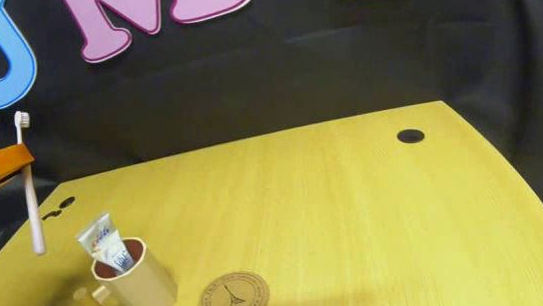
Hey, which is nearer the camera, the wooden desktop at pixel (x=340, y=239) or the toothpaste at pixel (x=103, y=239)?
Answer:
The toothpaste sits closer.
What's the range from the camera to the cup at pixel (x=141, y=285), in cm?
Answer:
About 30.2 centimeters from the camera.
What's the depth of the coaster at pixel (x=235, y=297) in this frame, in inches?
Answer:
Around 13.2 inches.
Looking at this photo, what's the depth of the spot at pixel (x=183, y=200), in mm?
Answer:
It's 580 millimeters away.
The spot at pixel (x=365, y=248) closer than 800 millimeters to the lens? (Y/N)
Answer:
Y
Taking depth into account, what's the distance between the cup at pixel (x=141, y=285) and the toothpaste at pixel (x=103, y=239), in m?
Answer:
That's roughly 0.076 meters.
